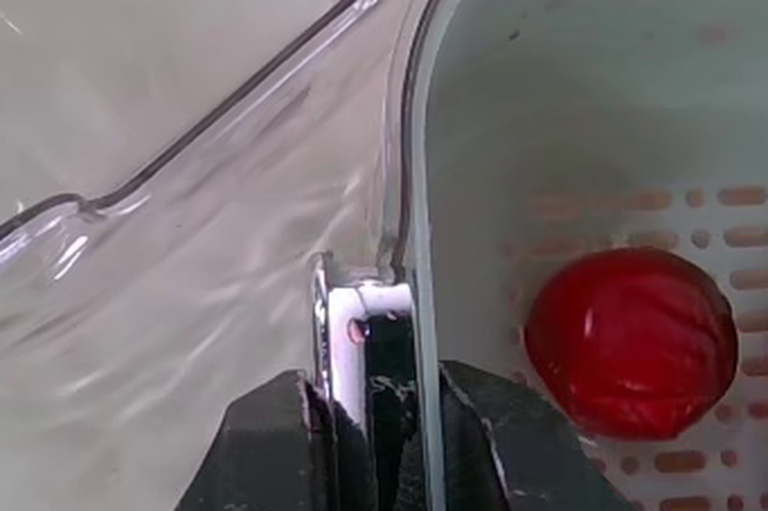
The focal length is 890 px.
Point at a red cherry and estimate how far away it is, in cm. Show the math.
Pixel: (631, 336)
Edges: (525, 343), (735, 343)
Size in the image = 735 − 525 = 210 px
Physical size ≈ 3.0 cm
Distance from the camera = focal length × physical size ÷ size in the image = 890 × 3.0 ÷ 210 = 12.7 cm
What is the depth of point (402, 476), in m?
0.083
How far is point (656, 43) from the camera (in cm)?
12.4
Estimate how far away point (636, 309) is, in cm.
12.8
